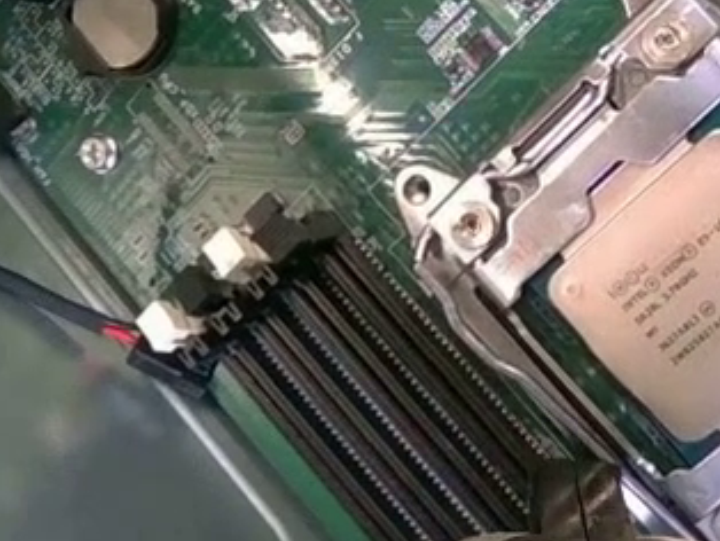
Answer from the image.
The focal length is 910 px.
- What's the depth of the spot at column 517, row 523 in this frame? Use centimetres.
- 16.8 centimetres
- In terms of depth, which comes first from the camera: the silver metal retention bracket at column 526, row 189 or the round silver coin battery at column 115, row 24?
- the silver metal retention bracket
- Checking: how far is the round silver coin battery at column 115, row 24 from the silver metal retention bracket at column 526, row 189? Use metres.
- 0.088 metres
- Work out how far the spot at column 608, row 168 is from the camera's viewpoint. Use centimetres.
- 14.7 centimetres
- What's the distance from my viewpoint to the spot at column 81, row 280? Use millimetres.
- 195 millimetres
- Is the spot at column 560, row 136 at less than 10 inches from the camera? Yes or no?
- yes
